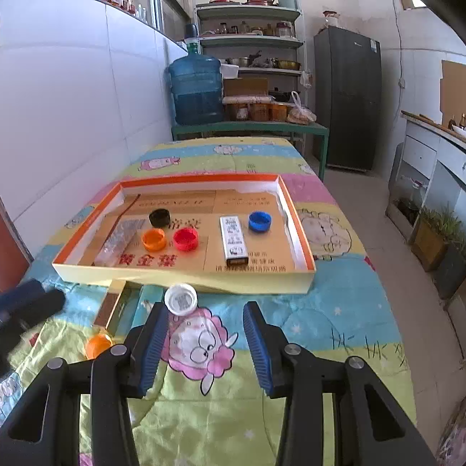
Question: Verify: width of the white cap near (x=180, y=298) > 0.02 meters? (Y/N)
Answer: Y.

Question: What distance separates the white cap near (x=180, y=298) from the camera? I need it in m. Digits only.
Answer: 0.209

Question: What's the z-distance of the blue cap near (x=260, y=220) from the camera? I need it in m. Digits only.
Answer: 0.299

